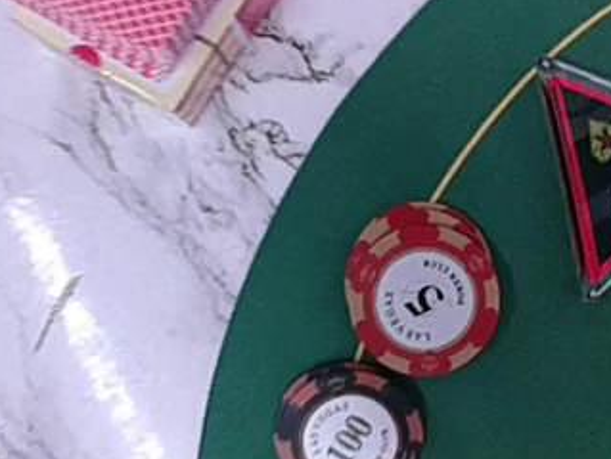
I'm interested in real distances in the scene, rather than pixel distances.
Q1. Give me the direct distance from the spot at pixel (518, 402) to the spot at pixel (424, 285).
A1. ~0.045 m

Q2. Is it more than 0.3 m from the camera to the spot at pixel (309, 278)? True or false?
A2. false

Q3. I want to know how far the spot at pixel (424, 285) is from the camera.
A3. ~0.171 m

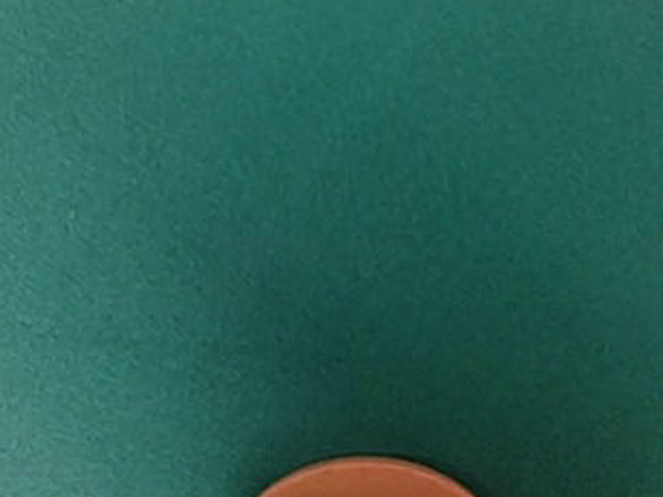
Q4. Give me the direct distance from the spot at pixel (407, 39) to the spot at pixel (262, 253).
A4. ~0.038 m

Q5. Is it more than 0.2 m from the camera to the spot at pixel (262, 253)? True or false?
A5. false

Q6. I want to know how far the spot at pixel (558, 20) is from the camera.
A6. ~0.104 m

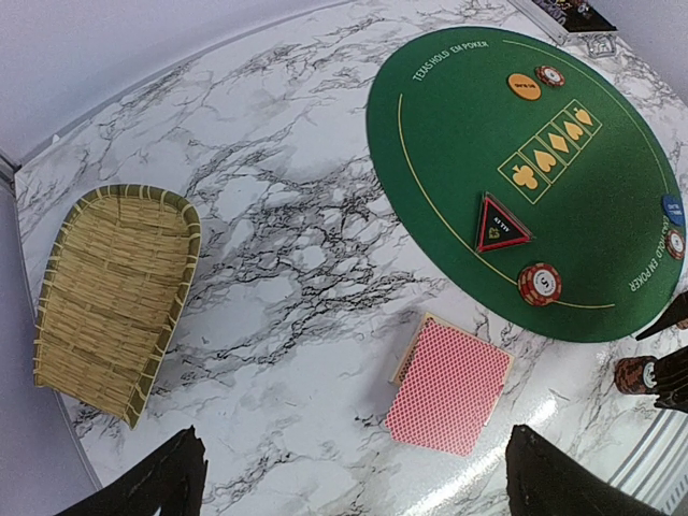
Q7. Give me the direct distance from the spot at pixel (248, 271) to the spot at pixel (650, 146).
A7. ~0.599 m

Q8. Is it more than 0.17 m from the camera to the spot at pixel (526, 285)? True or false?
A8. true

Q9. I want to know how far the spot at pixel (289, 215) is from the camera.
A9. ~0.337 m

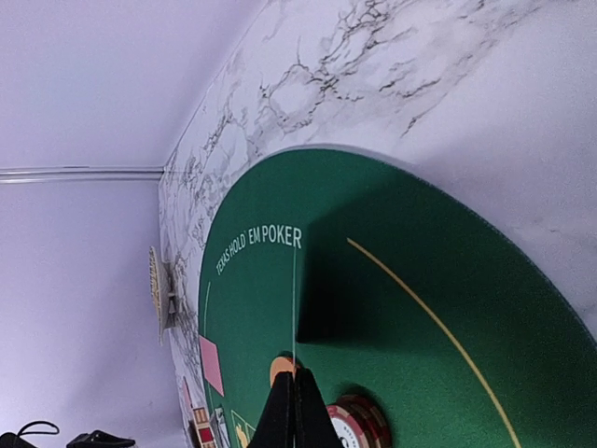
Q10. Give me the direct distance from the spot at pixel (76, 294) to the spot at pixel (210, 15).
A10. ~0.736 m

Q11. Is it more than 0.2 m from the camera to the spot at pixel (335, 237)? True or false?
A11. false

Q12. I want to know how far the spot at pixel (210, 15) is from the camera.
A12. ~0.243 m

